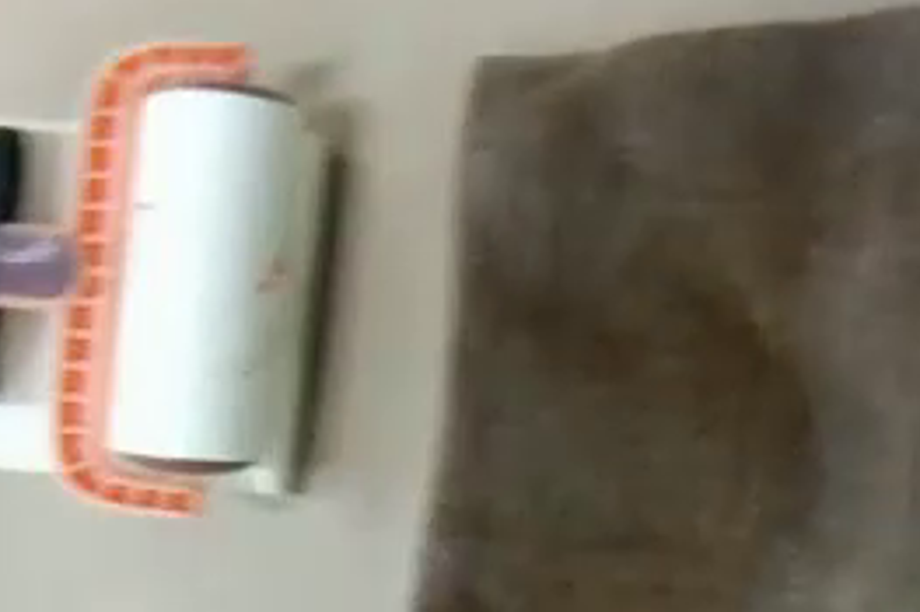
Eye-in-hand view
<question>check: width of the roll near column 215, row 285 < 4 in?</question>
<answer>yes</answer>
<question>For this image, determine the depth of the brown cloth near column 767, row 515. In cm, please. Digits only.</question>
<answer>24.1</answer>
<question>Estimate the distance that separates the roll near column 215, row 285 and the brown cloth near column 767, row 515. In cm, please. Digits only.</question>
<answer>17.3</answer>
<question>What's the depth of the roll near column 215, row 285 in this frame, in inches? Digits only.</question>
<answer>13.5</answer>
